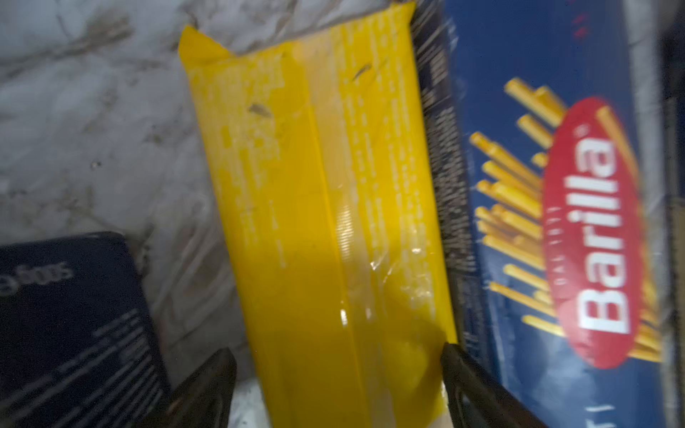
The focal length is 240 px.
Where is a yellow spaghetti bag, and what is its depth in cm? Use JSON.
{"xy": [310, 118], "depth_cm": 7.8}
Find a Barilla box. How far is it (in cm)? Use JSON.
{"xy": [526, 95], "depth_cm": 7.6}
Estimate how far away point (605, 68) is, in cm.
7.3
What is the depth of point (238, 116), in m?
0.077
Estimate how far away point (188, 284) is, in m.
0.100
